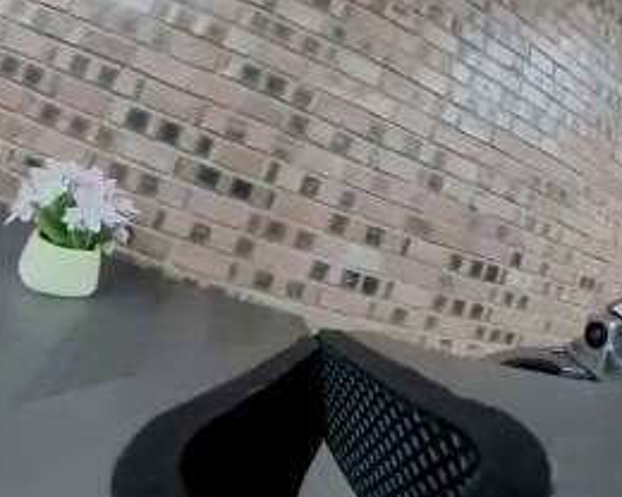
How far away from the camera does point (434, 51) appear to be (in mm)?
793

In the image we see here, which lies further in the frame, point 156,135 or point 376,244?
point 376,244

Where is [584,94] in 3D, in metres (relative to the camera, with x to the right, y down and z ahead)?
(0.935, -0.468, 0.954)

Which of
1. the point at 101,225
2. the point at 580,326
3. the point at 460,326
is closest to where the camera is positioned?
the point at 101,225

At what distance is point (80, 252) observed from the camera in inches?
20.48

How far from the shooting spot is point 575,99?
947mm

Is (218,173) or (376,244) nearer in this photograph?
(218,173)

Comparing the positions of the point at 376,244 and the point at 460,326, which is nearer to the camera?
the point at 376,244

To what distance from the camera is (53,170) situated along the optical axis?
0.48 metres

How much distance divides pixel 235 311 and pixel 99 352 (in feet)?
1.11

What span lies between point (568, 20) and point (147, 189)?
53.90 inches

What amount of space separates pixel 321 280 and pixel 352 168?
10.92 inches

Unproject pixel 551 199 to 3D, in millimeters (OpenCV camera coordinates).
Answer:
(756, -119, 1007)

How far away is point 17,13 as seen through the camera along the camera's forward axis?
555 mm

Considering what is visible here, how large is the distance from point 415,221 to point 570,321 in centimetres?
80.4

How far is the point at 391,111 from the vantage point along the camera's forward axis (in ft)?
2.65

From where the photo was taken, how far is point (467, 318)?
1.02 metres

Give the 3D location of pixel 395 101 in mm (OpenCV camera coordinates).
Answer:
(207, -350, 804)

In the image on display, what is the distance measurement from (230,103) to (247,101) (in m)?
0.04

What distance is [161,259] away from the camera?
2.559 ft

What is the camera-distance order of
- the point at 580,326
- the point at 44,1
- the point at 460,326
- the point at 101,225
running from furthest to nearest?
1. the point at 580,326
2. the point at 460,326
3. the point at 44,1
4. the point at 101,225

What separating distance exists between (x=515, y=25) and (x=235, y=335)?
1.10 m

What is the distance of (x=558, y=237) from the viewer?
3.454 feet
